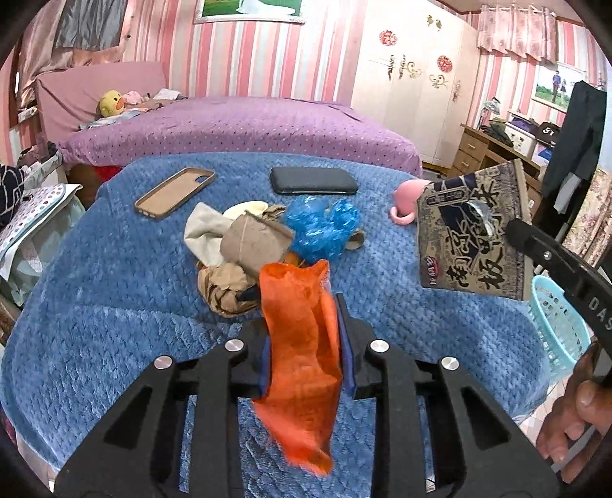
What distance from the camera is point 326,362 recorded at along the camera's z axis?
0.081 m

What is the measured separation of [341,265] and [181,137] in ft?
3.230

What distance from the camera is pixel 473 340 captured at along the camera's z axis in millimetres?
206

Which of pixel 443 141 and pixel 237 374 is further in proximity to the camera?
pixel 443 141

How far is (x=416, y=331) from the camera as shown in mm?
214

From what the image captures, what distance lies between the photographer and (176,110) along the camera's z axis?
1227mm

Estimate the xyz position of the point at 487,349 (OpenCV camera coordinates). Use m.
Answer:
(0.214, 0.125, 0.196)

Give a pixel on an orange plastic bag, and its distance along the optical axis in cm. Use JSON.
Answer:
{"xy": [301, 344], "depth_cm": 8.6}

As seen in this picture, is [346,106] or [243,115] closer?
[243,115]

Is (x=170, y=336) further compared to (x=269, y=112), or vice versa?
(x=269, y=112)

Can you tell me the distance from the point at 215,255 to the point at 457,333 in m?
0.275

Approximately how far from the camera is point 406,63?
1.773 metres

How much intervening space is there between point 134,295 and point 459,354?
0.346 metres

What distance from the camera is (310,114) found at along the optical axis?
50.92 inches

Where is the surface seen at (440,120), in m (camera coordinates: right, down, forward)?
(1.600, -1.460, 2.185)

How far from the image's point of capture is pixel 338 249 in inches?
9.90

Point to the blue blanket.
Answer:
[95,314]

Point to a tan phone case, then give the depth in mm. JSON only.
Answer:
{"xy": [174, 193], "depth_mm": 341}

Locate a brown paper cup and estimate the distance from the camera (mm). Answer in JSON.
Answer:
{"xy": [254, 239], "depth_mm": 204}

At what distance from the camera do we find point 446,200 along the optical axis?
0.552 feet

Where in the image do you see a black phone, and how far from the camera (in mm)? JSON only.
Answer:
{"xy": [314, 180], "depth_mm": 414}

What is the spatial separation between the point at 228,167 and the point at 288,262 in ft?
0.939
